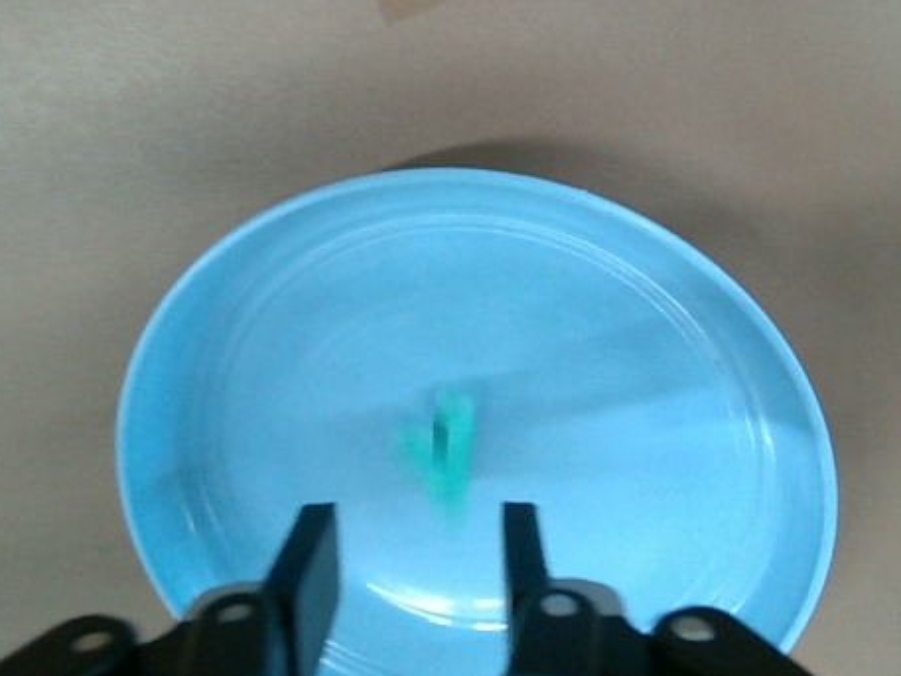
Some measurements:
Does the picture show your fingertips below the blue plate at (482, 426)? Yes.
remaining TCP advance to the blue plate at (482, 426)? Approx. 2.2 inches.
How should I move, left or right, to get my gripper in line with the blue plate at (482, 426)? Pretty sure it's right.
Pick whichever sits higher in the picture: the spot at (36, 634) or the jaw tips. In the picture, the jaw tips appear higher than the spot at (36, 634).
